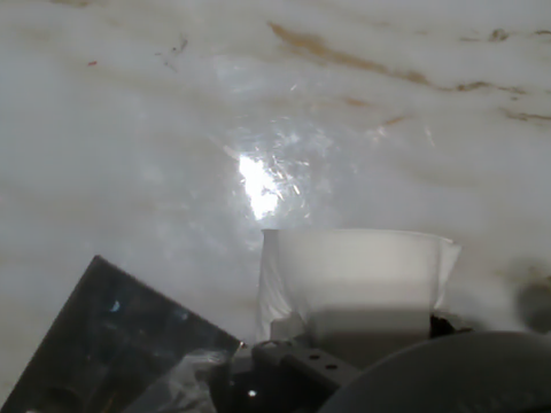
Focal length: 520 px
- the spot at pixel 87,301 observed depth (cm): 28.8
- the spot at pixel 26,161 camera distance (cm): 30.0
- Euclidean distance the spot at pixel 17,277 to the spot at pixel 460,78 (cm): 27.5
